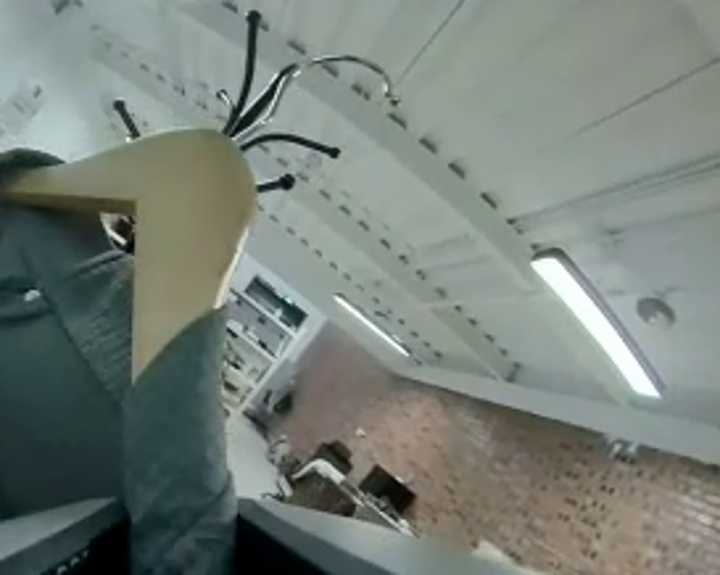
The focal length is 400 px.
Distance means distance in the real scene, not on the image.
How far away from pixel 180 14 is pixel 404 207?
6.734ft

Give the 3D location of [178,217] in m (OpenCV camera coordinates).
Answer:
(-0.054, -0.023, 0.112)

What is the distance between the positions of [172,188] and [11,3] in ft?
12.754

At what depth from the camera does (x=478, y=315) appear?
395.2 centimetres

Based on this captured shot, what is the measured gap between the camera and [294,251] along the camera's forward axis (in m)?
4.933

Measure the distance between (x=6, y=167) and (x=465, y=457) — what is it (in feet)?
13.991

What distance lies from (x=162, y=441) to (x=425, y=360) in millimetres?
5289

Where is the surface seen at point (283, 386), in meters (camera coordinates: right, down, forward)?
(-1.091, 1.490, 5.870)

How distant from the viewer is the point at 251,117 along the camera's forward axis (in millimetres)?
623

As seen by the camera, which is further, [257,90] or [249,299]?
[249,299]

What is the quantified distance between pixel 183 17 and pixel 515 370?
4.250 m

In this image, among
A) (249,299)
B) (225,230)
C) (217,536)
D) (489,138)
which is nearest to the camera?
(217,536)

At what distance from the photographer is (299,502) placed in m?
1.855

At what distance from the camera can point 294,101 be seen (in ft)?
8.787

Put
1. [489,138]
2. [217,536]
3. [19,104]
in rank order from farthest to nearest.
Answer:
1. [19,104]
2. [489,138]
3. [217,536]

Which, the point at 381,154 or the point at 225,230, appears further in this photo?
the point at 381,154

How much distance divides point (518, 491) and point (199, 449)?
12.132 ft

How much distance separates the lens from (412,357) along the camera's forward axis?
5243 millimetres

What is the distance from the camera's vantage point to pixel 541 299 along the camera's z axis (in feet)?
8.909

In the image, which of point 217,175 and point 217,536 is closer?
point 217,536

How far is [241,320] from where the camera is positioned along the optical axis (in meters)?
4.911

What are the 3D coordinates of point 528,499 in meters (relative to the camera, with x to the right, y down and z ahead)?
(1.401, 1.572, 3.020)

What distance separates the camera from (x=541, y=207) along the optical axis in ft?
7.604
